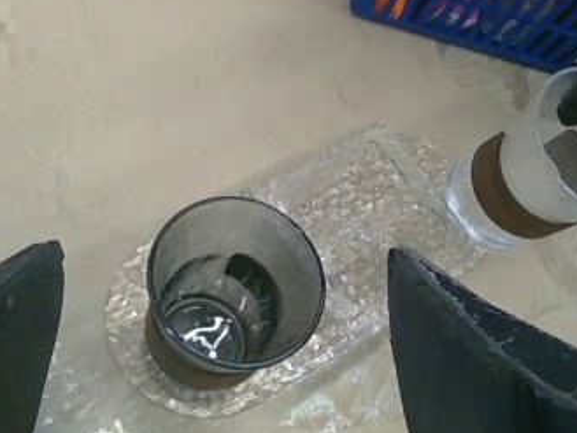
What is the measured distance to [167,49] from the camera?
497mm

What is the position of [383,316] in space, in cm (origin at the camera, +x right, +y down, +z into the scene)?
(6.1, 6.3, 45.2)

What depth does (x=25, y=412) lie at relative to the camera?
12.6cm

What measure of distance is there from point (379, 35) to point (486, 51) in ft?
0.316

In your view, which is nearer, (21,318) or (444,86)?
(21,318)

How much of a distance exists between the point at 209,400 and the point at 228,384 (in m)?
0.040

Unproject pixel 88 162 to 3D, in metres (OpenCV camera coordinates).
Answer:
(-0.131, -0.036, 0.440)

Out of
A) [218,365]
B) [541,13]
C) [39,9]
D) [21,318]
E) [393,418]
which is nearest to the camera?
[21,318]

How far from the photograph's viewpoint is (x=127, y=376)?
390 millimetres

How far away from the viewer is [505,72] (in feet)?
1.928

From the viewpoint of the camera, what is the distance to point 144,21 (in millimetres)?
503

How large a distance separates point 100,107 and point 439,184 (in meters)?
0.251

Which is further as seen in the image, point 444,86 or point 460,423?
point 444,86

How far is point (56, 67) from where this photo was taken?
1.523 feet

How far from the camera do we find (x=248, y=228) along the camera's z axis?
0.342m

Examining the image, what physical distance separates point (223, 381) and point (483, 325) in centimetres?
25.6

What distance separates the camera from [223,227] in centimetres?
34.1

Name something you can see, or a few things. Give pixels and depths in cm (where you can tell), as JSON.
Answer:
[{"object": "tray", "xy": [381, 195], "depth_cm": 49.2}, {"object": "dark cup", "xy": [235, 318], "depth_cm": 38.7}, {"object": "clear cup", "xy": [556, 184]}]
